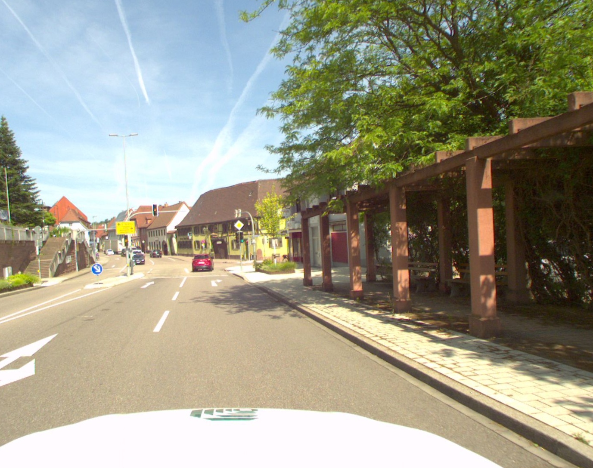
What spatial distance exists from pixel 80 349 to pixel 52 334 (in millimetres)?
1625

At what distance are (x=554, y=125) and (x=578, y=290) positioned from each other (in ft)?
16.6

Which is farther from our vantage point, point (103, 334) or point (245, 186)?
point (245, 186)

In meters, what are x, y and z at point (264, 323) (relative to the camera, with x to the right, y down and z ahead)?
(-0.77, 1.94, 9.06)

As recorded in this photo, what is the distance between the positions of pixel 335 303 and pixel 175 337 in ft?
16.6

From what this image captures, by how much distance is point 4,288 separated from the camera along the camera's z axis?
20611mm

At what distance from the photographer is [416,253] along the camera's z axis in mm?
14248

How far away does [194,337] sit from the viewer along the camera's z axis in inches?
286

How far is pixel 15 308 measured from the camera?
487 inches

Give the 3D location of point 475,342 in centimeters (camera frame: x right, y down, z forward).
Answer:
(247, 155, 657)

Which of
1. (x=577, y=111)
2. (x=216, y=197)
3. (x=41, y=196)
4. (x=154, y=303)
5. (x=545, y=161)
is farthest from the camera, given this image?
(x=216, y=197)

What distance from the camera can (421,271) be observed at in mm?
13714

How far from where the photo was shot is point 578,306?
9340 mm

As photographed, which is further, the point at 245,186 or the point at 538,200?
the point at 245,186

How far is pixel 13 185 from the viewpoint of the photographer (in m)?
47.5

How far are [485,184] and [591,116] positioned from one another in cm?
573

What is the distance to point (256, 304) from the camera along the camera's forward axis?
12.4 meters

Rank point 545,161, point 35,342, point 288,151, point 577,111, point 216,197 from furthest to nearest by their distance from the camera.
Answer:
1. point 216,197
2. point 288,151
3. point 545,161
4. point 35,342
5. point 577,111

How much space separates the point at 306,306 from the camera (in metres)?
11.0

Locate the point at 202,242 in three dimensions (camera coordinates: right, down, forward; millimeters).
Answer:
(-14825, 1338, 62206)

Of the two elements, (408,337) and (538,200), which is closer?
(408,337)

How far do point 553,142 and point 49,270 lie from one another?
129 ft

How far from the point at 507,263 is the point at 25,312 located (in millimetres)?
12635
